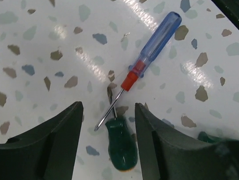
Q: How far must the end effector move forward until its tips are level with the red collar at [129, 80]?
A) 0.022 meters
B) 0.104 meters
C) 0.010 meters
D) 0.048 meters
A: D) 0.048 meters
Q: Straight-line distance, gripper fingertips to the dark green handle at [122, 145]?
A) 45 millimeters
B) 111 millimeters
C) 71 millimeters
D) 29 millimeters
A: C) 71 millimeters
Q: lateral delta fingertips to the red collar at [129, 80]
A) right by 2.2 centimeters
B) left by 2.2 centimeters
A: A) right by 2.2 centimeters
